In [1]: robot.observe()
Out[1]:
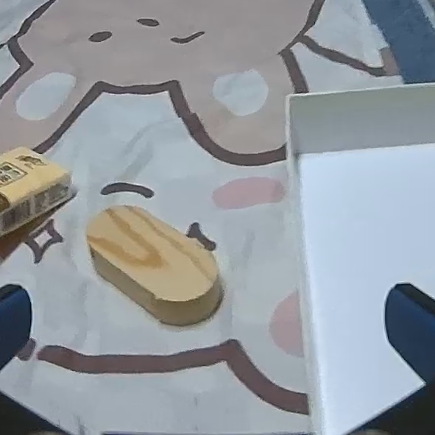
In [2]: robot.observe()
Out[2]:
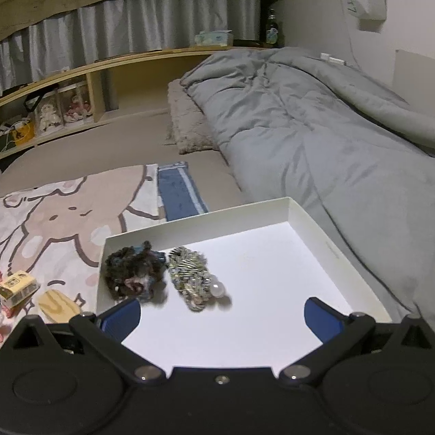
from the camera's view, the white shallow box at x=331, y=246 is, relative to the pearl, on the right.
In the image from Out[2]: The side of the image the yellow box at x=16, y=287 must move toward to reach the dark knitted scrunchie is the right.
